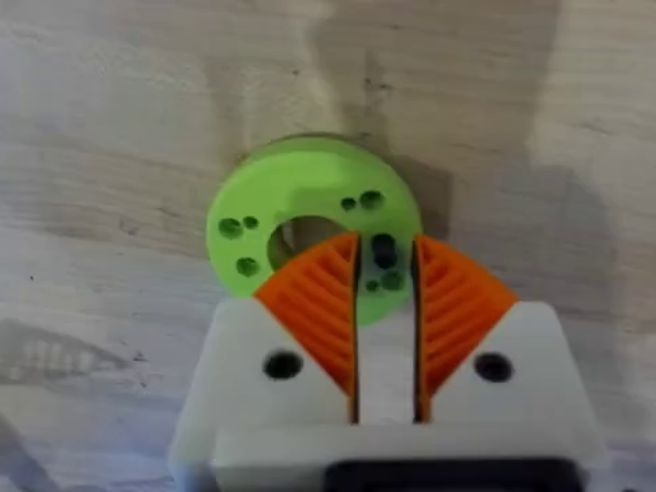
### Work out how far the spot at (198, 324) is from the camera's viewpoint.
26.0 centimeters

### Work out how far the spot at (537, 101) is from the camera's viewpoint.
17.9 centimeters

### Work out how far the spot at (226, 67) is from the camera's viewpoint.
18.8 centimeters

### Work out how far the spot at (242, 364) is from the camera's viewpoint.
14.4 centimeters

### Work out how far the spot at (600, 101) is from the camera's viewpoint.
17.6 centimeters

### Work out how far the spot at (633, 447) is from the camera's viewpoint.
27.5 centimeters

